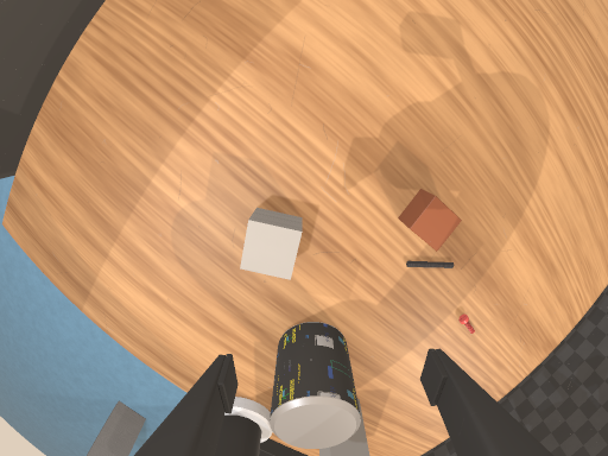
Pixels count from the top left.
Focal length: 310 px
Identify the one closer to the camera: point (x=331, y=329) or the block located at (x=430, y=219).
the block located at (x=430, y=219)
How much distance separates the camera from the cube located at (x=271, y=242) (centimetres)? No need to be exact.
23 centimetres
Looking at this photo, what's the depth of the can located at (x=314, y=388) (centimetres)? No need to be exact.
21 centimetres
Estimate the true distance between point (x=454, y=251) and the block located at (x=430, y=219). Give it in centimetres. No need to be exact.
7 centimetres
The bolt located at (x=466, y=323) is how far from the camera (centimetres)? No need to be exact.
30 centimetres
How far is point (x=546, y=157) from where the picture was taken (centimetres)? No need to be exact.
25 centimetres
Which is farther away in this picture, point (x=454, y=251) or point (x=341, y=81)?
point (x=454, y=251)
